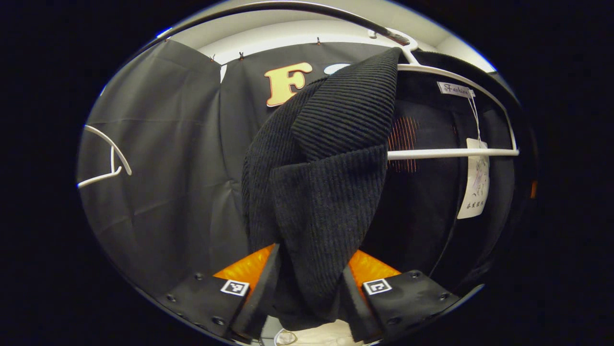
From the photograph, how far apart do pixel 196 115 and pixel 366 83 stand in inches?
32.95

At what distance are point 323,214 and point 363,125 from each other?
2.51 inches

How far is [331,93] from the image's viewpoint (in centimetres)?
9.2

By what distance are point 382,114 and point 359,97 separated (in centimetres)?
1.8

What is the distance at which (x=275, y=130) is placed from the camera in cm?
13.0

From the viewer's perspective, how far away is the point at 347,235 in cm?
8.4

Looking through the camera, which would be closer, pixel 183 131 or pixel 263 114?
pixel 183 131

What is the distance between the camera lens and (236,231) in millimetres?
722

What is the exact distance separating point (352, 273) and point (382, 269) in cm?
2.1

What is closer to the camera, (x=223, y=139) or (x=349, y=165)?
(x=349, y=165)

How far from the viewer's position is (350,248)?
0.084 metres

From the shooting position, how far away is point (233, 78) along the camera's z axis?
30.68 inches

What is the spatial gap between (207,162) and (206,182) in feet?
0.378

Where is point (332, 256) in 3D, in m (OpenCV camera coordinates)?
(0.017, 0.059, 0.085)

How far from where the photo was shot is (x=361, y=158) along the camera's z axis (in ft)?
0.268

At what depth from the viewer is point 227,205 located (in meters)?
0.720

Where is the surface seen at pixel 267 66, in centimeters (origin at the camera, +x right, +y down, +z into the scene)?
(-25.5, -81.3, 74.7)

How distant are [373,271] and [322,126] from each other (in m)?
0.110

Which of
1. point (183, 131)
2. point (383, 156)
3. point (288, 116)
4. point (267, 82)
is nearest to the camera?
point (383, 156)

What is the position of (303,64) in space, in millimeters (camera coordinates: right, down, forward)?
(-15, -756, 698)

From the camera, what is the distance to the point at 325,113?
0.090 meters

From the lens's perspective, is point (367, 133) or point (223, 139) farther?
point (223, 139)

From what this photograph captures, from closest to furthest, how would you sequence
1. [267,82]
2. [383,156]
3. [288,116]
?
[383,156], [288,116], [267,82]
